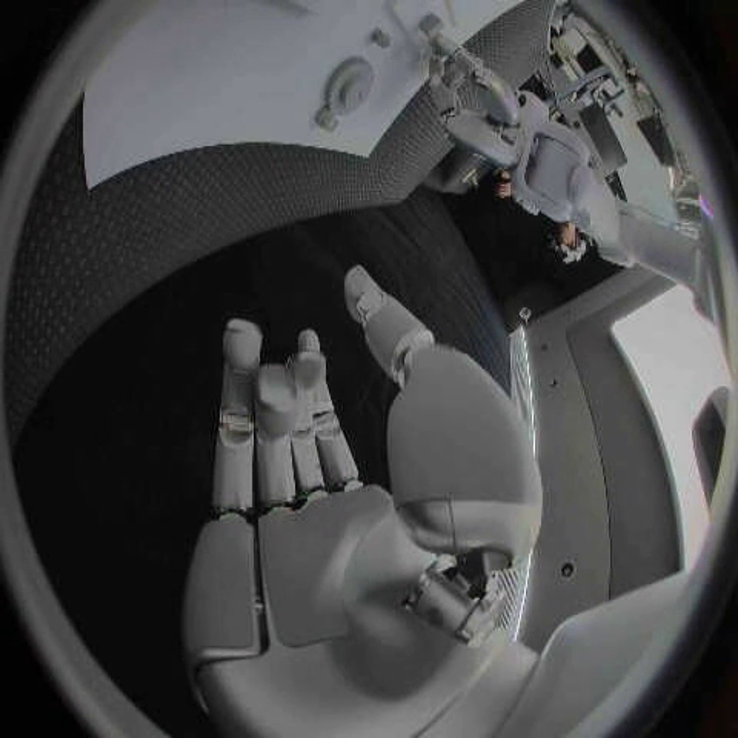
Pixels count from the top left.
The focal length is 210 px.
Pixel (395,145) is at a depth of 330mm.
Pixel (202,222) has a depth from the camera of 170mm.
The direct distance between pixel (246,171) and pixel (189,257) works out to 110mm.
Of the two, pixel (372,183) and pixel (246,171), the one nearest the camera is pixel (246,171).
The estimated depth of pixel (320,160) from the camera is 242mm.
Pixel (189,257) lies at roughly 190mm from the camera.
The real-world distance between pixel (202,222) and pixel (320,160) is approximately 179mm.
